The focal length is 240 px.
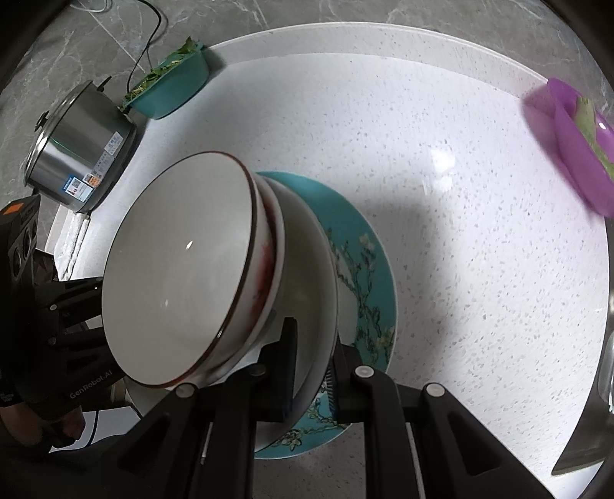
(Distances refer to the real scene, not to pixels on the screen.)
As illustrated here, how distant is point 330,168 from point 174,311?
0.172m

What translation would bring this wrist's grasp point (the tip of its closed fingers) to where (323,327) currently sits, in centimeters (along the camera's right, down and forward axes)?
(0.5, -1.2, -4.0)

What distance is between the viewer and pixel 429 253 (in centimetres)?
16.0

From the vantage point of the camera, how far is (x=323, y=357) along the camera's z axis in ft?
0.280

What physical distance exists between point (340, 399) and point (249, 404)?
2.9 centimetres

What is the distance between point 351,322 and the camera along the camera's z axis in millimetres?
132

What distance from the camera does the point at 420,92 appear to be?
0.662 feet

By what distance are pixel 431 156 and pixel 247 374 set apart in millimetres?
220

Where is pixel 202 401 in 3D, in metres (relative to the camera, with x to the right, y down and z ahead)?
(-0.036, 0.047, 0.066)

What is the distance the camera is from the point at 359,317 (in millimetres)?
130

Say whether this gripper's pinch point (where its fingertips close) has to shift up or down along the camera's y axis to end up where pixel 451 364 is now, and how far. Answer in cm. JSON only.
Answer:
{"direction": "down", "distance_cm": 3.5}

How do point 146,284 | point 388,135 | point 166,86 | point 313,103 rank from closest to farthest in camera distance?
point 146,284, point 388,135, point 313,103, point 166,86

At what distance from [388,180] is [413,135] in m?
0.066

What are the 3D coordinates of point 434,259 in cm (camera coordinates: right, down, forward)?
(9.5, -0.5, 15.7)

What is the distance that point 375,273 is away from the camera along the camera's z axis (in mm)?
128

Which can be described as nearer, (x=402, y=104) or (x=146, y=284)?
(x=146, y=284)

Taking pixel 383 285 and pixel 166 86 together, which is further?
pixel 166 86

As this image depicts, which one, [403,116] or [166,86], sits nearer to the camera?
[403,116]

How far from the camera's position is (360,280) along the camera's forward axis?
5.22 inches

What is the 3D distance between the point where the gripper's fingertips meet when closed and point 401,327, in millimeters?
69

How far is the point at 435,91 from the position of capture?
19.7cm

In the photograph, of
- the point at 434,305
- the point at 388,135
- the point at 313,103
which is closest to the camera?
the point at 434,305

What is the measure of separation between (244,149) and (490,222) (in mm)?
259

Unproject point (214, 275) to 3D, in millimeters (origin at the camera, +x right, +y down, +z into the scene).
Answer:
(-57, 6, 138)

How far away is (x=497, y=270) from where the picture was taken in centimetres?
14.1

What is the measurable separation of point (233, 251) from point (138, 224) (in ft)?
0.218

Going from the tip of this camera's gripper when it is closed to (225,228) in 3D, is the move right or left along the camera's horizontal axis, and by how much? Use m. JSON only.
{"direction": "left", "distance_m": 0.047}
